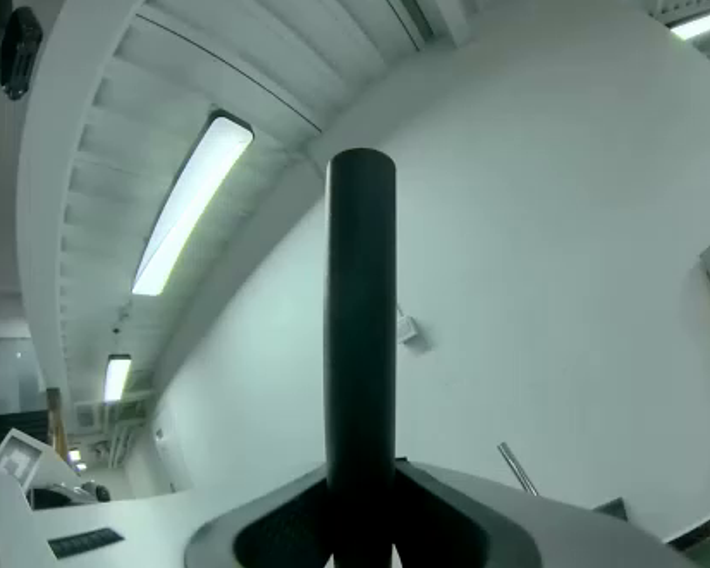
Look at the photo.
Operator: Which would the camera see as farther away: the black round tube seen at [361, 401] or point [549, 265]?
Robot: Probably point [549, 265].
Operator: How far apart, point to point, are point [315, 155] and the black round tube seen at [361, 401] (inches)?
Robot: ~63.1 in
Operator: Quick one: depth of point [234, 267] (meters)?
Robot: I'd estimate 1.758 m.
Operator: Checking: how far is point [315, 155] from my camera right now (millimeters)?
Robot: Roughly 1454 mm.
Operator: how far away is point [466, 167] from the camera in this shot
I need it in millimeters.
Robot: About 967 mm.
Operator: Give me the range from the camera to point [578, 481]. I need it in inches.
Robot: The depth is 21.6 in.
